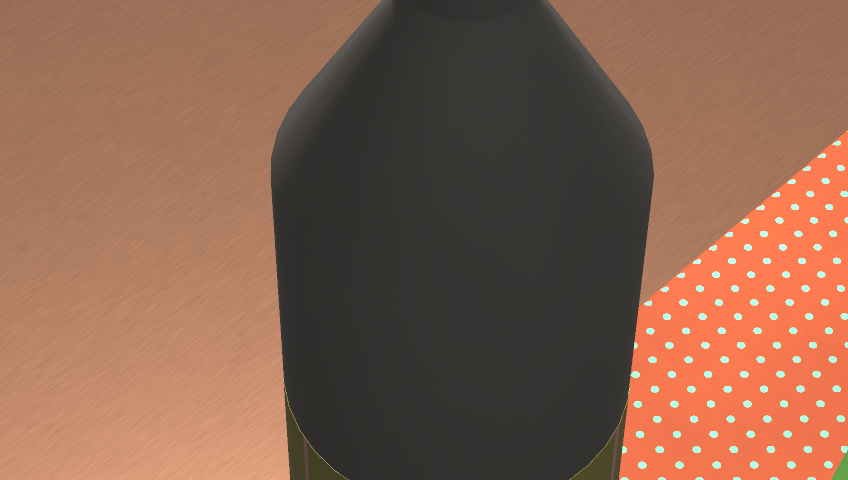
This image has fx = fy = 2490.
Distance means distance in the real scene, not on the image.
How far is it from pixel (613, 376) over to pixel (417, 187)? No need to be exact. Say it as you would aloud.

Nine centimetres.

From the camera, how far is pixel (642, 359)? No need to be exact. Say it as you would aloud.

Eighty-three centimetres.

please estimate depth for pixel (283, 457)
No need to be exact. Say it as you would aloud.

One hundred fifty-six centimetres.

